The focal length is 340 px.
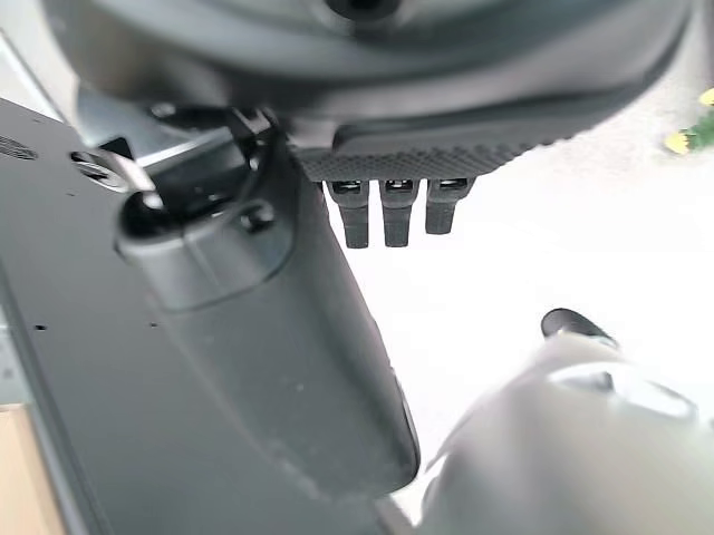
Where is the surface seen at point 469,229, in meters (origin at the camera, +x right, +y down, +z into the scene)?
(0.193, -0.082, 0.573)

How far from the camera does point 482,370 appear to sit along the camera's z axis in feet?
1.79

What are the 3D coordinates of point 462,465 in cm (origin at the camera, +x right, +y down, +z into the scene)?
(4.6, 8.2, 14.5)

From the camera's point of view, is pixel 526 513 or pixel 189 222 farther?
pixel 526 513

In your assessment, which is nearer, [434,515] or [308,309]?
[308,309]

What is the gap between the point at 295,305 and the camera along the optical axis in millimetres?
63

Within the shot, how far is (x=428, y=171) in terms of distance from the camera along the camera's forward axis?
8.1cm

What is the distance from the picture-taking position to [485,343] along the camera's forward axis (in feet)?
1.80

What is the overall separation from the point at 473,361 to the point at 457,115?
0.55 m

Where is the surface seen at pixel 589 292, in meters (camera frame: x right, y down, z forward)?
(0.340, 0.023, 0.489)

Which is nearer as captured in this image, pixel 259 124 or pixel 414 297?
pixel 259 124

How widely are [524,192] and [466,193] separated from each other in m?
0.49

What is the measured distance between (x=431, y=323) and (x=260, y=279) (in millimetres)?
560

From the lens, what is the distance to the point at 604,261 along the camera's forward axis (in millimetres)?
484

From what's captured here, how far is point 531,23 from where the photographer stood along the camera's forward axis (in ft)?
0.14

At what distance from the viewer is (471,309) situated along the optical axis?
562 millimetres

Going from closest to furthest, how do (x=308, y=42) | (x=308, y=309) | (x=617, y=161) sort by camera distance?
(x=308, y=42)
(x=308, y=309)
(x=617, y=161)

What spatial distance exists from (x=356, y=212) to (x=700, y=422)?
0.19m

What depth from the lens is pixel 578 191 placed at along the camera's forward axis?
50.3 centimetres

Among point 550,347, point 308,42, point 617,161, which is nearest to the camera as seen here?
point 308,42

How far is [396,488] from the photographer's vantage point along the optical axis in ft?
0.31

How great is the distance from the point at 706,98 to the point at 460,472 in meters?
0.58

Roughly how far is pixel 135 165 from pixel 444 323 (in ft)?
1.86
